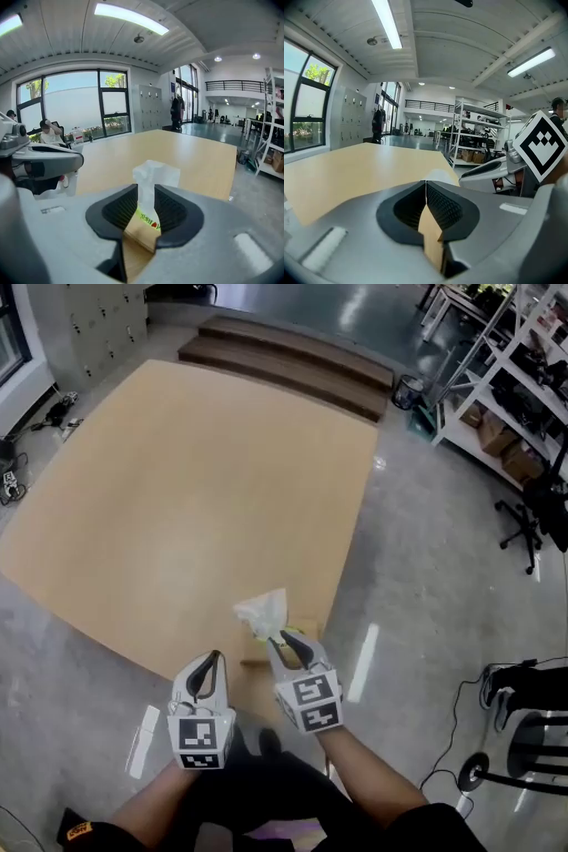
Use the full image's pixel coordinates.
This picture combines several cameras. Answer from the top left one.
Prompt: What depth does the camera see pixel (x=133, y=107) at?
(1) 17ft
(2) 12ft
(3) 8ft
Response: (3) 8ft

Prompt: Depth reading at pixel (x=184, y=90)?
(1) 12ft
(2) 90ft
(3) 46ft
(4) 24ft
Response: (1) 12ft

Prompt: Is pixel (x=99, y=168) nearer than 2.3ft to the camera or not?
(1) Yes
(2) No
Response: (1) Yes

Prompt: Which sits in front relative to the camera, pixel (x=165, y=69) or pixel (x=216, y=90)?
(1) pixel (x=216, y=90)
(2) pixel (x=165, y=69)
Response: (2) pixel (x=165, y=69)

